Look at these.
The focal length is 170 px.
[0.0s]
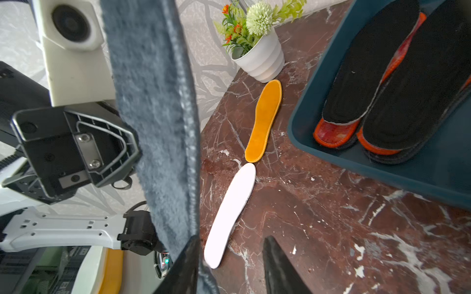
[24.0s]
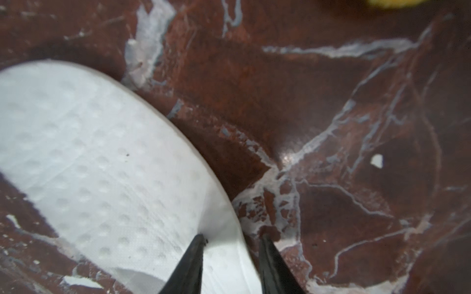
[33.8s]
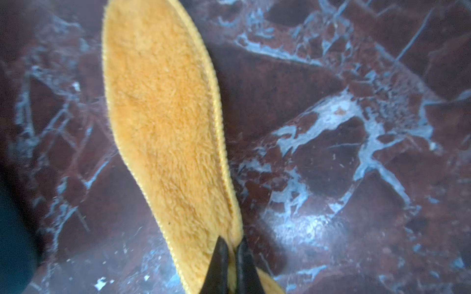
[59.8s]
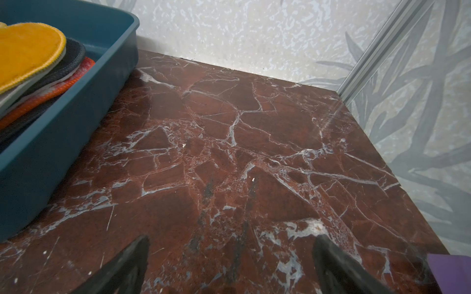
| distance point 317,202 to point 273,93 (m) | 0.232 |
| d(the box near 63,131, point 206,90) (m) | 0.219 |
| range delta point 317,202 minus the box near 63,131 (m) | 0.068 |
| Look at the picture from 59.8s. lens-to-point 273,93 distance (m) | 0.361 |
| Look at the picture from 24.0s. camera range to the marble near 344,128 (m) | 0.074 |
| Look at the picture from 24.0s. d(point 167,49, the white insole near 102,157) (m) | 0.057 |
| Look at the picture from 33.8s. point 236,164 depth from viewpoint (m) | 0.115 |
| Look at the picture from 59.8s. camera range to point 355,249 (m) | 0.183 |
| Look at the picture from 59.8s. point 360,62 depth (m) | 0.400 |
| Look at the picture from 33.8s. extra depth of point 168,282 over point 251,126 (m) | 0.029 |
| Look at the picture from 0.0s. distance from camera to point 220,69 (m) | 0.721 |
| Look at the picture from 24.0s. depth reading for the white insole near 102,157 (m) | 0.080 |
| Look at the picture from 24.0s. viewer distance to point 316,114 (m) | 0.072 |
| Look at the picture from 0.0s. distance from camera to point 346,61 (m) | 0.295 |
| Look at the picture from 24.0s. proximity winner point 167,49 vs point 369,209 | point 167,49 |
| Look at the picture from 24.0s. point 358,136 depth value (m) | 0.075 |
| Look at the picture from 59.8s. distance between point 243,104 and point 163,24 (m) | 0.250 |
